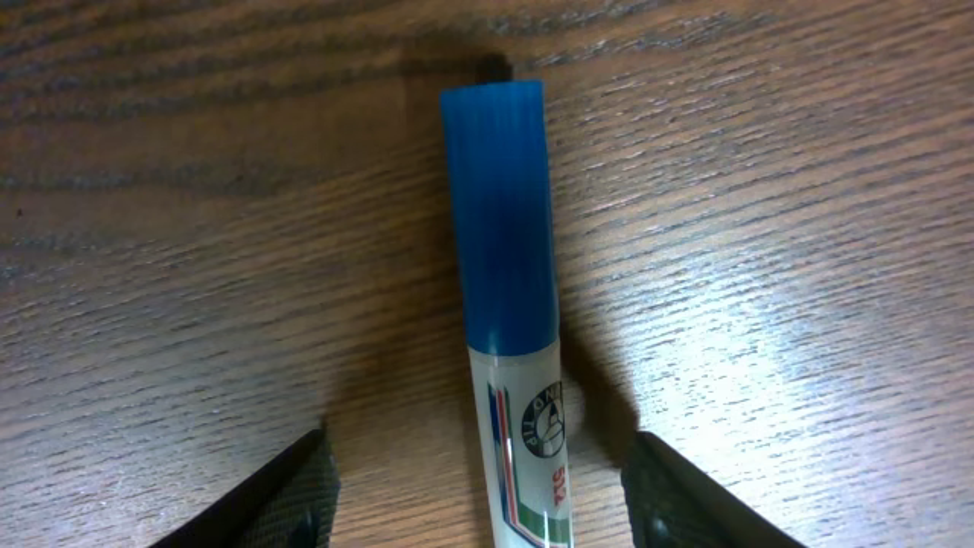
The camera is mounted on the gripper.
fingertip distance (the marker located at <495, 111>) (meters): 0.06
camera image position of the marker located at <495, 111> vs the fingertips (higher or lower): higher
